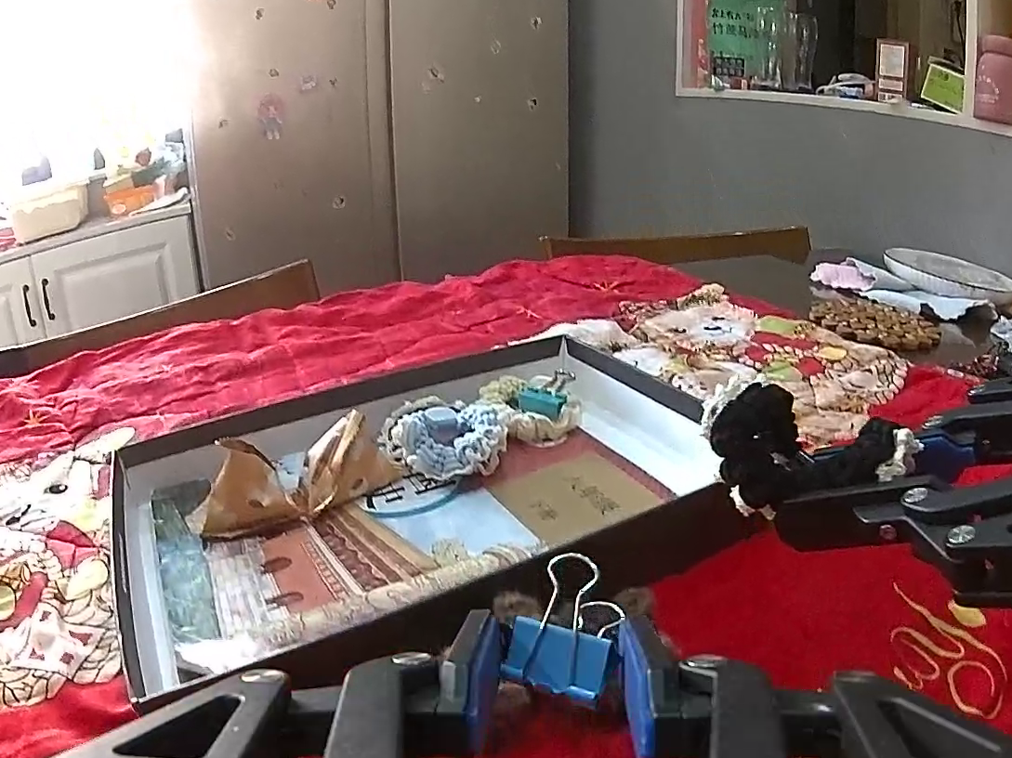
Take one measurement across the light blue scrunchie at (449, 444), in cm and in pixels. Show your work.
Physical size ≈ 5.7 cm
Opposite edges: (399, 448), (506, 437)
Size in pixels = √((506 − 399)² + (448 − 437)²) = 108 px
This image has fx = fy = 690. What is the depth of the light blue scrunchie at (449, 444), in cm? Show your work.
Depth = focal length × physical size ÷ size in pixels = 690 × 5.7 ÷ 108 = 36.4 cm
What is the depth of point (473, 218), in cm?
157.2
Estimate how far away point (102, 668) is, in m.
0.248
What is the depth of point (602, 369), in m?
0.465
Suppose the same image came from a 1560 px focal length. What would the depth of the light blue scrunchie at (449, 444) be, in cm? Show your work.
Depth = focal length × physical size ÷ size in pixels = 1560 × 5.7 ÷ 108 = 82.3 cm
